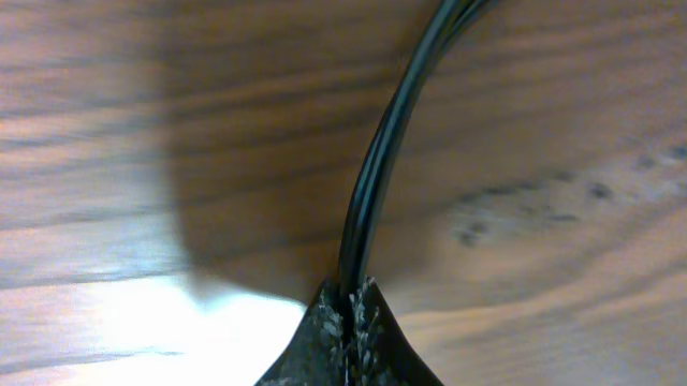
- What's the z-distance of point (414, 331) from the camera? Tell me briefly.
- 0.105 m from the camera.
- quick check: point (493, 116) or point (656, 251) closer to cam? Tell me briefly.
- Going with point (493, 116).
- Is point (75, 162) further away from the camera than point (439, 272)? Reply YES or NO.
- NO
